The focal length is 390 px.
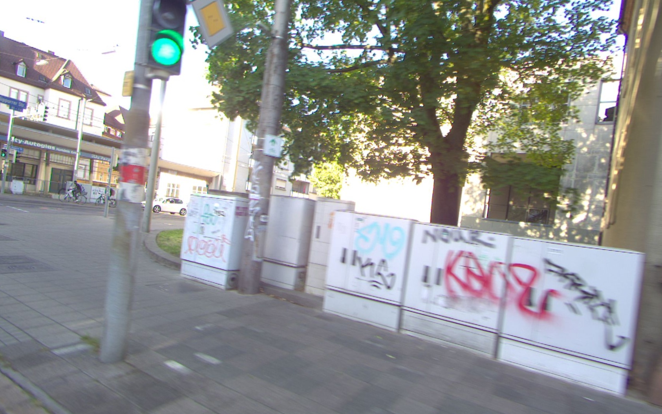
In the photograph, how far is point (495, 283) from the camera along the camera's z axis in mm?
4233

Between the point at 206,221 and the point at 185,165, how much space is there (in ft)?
125

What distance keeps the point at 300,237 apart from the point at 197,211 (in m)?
1.82

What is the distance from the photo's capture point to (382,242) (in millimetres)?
5006

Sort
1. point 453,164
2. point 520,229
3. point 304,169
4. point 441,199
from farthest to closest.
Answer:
point 520,229, point 304,169, point 441,199, point 453,164

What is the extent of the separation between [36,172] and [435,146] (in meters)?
47.2

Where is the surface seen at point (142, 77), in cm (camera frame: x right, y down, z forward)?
(-151, -100, 321)

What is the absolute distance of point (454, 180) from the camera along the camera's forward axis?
829 cm

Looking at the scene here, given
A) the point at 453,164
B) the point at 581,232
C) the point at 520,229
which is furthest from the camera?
the point at 520,229

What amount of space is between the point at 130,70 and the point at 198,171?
42.9 m

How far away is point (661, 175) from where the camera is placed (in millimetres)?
3738

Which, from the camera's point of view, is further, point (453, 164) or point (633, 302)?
point (453, 164)

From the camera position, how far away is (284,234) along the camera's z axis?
20.9ft

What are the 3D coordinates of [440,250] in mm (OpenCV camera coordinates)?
(1317, 508, 4597)

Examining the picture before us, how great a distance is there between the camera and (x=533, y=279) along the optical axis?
4.05 m

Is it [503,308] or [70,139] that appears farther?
[70,139]

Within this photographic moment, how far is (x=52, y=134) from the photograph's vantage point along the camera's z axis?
33.9m

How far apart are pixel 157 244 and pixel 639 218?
33.0 feet

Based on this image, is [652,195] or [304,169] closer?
[652,195]

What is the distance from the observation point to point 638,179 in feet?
18.7

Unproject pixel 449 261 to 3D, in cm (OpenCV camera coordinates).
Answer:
(141, 63, 455)

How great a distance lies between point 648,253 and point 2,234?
40.2ft

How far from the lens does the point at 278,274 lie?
6.38m
